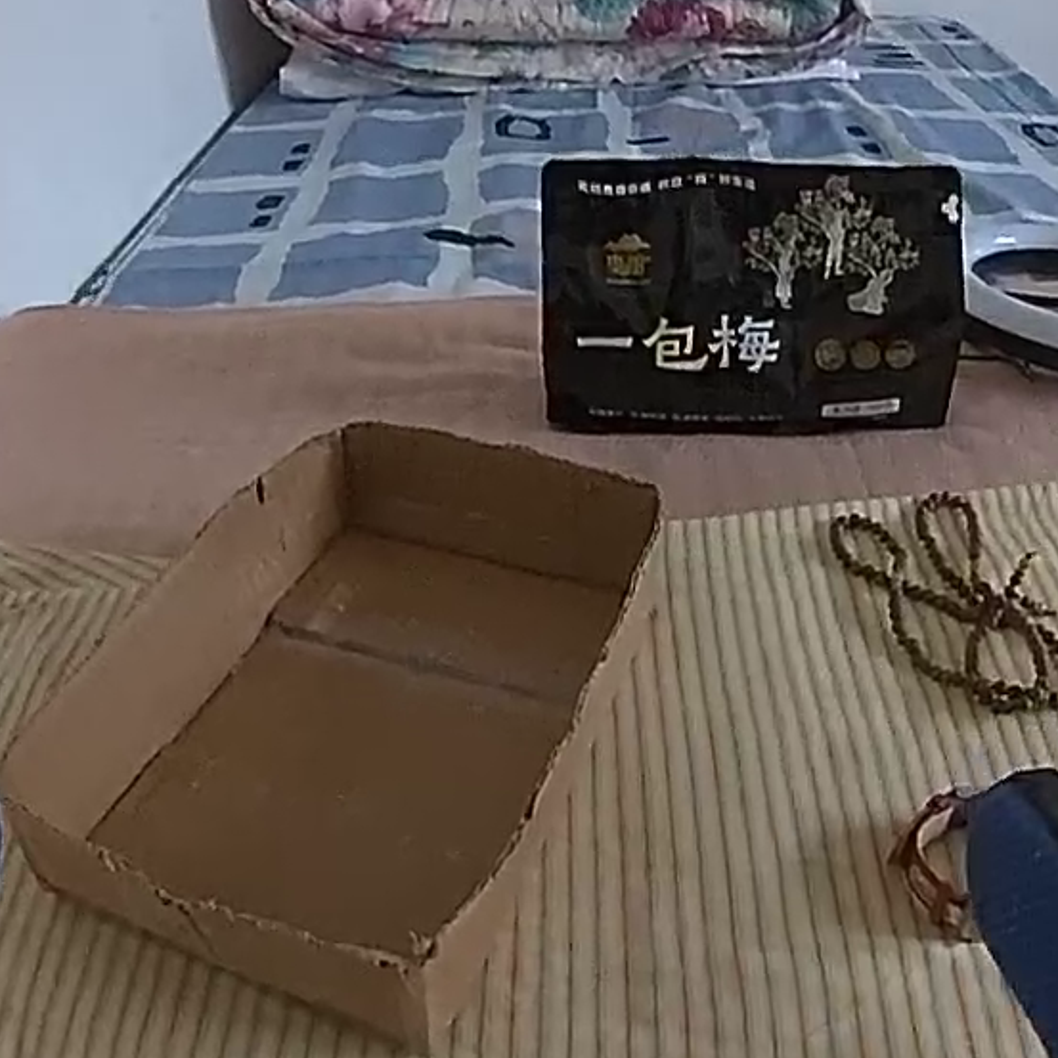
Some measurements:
[request] To get the black snack bag at (750, 322) more centred, should the arm rotate the camera a bit right?
[reply] yes
[request] With sorted(objs, key=lambda o: o.x), would the black snack bag at (750, 322) appear before or after a detection at the image's centre column?
[reply] after
